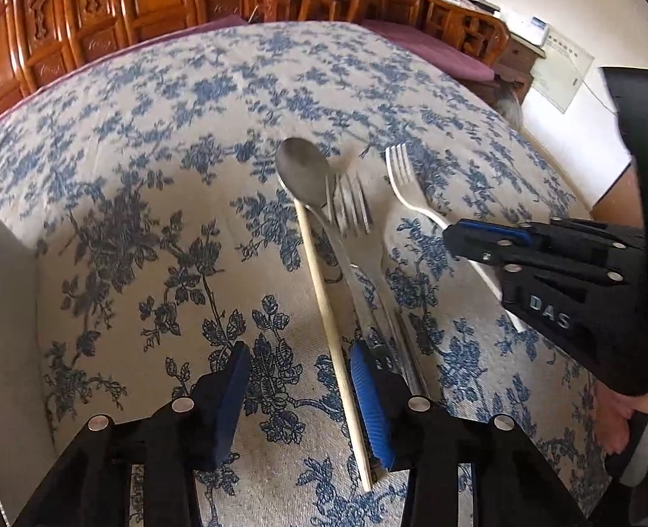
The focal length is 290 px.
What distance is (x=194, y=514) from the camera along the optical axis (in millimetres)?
35

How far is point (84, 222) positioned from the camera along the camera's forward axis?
0.152m

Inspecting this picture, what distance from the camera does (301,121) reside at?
23.0cm

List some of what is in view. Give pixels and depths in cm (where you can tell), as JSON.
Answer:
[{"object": "tray", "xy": [11, 294]}, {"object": "chopstick", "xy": [329, 320], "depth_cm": 14.1}, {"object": "metal fork", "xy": [352, 211], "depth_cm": 18.1}]

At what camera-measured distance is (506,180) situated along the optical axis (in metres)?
0.235

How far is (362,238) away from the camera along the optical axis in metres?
0.171

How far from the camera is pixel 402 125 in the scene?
250mm

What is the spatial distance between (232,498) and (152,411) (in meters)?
0.055

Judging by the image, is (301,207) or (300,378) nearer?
(300,378)

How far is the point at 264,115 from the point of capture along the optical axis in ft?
0.753

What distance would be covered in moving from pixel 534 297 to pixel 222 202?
0.173 m

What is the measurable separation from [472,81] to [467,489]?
1.100 meters

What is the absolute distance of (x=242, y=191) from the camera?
0.180 metres

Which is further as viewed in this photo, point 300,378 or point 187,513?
point 300,378

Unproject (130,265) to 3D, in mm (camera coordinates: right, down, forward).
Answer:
(-110, 0, 142)

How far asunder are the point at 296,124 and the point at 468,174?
0.503ft

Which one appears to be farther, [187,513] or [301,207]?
[301,207]

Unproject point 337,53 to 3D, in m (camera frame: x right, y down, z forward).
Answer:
(0.025, -0.299, 0.342)
